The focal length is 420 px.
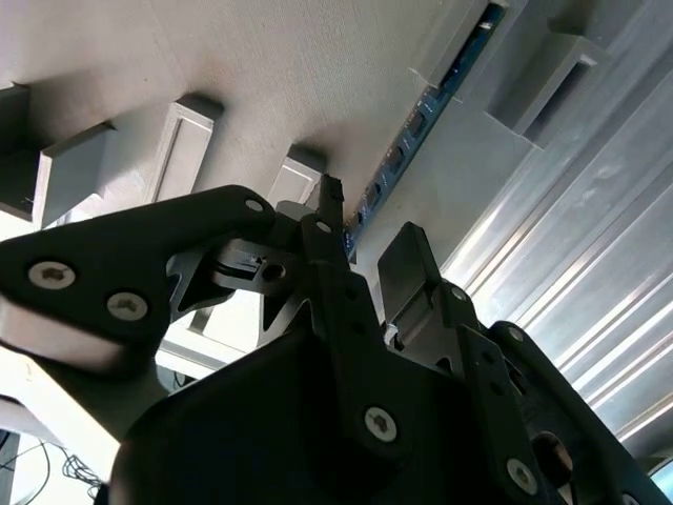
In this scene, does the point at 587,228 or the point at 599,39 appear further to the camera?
the point at 587,228

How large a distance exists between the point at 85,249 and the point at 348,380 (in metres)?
0.053

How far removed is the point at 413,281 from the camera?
0.132 metres

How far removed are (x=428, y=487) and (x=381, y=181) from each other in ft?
0.404

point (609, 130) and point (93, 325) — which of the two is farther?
point (609, 130)

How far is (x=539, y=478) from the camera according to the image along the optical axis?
70 millimetres

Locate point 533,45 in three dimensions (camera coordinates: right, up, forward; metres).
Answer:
(0.074, 0.076, 0.153)

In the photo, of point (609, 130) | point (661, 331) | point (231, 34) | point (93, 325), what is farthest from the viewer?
point (661, 331)

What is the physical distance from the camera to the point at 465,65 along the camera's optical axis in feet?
0.445

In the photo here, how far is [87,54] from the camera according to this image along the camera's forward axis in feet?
0.520

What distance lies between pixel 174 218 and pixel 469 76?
10.4cm

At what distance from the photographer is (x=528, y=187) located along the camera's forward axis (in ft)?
0.618

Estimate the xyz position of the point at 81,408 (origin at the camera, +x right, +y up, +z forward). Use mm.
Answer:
(-38, -24, 62)

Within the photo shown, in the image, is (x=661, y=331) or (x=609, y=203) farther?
(x=661, y=331)

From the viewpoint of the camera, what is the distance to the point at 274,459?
6.1 centimetres

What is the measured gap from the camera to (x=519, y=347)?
0.116 metres

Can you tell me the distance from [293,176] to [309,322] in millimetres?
93

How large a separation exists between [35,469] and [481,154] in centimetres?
200.1

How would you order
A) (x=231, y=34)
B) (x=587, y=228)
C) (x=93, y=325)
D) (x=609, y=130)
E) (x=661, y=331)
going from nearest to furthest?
1. (x=93, y=325)
2. (x=231, y=34)
3. (x=609, y=130)
4. (x=587, y=228)
5. (x=661, y=331)

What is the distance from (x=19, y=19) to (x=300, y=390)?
0.176 metres

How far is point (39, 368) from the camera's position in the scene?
6.4cm

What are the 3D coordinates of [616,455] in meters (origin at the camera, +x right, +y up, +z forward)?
(0.061, -0.045, 0.090)

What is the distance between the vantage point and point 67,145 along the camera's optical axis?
149 mm
